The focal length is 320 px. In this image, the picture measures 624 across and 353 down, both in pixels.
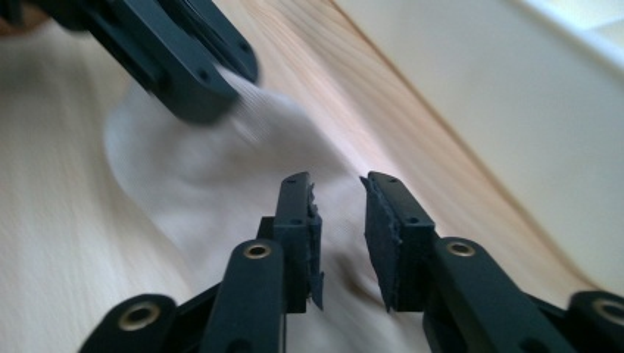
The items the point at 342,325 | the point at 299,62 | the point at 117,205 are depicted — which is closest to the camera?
the point at 342,325

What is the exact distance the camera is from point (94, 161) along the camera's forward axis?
0.16m

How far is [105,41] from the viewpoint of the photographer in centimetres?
8.6

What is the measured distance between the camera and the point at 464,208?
0.15 meters

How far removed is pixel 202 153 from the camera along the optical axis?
0.377 feet

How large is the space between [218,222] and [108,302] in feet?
0.18

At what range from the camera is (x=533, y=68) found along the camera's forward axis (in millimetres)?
122

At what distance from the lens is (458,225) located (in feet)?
0.49

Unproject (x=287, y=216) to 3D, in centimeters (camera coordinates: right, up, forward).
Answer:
(-0.5, -0.9, 6.9)

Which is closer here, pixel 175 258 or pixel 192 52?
pixel 192 52

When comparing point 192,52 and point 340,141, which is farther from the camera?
point 340,141

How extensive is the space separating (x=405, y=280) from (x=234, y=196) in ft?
0.23

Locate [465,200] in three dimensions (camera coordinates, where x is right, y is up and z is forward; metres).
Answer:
(0.076, -0.012, 0.158)

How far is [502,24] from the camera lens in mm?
126

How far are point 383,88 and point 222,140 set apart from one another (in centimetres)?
12.5

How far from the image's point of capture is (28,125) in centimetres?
16.5

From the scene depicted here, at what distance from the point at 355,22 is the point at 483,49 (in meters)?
0.12

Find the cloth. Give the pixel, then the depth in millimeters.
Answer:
(199, 168), 116 millimeters
